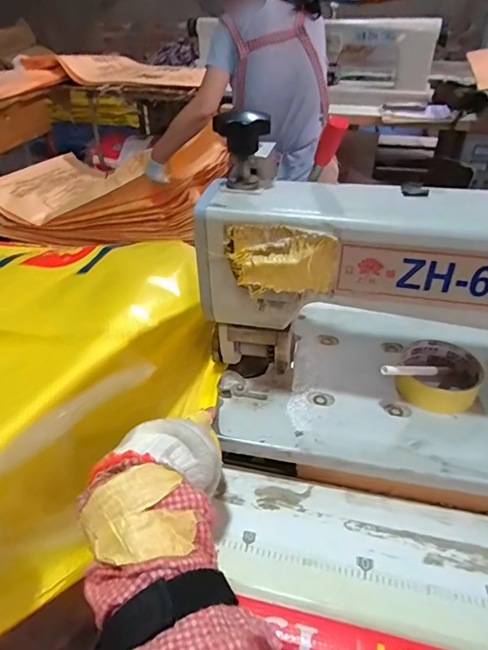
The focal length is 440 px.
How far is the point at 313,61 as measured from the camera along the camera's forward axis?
131.1cm

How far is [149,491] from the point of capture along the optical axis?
256 millimetres

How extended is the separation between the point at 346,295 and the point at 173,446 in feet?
0.603

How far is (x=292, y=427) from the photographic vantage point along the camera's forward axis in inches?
16.66

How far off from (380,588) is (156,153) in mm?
1290

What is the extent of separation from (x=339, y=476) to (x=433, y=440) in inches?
3.79

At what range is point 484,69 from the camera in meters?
1.728

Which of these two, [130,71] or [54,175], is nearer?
[54,175]

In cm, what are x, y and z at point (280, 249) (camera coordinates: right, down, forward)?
(2.9, -6.0, 34.8)

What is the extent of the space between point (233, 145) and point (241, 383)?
0.771 feet

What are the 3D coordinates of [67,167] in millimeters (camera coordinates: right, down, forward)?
(-828, -739, 2057)

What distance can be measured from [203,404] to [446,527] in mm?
251

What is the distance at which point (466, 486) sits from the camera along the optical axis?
1.234ft

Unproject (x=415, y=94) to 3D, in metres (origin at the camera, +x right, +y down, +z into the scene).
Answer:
(0.675, -0.908, 1.721)

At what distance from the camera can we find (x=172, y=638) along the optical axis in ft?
0.664

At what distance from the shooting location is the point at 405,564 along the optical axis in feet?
1.218

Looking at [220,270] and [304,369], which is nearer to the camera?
[220,270]

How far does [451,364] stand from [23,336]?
1.440 ft

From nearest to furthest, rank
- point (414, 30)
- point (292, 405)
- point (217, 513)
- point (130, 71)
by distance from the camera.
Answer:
point (217, 513)
point (292, 405)
point (414, 30)
point (130, 71)

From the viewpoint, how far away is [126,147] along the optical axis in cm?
223.2

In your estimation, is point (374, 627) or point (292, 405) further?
point (292, 405)

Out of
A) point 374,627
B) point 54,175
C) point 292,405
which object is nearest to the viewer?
point 374,627

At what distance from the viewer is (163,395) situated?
0.447 m
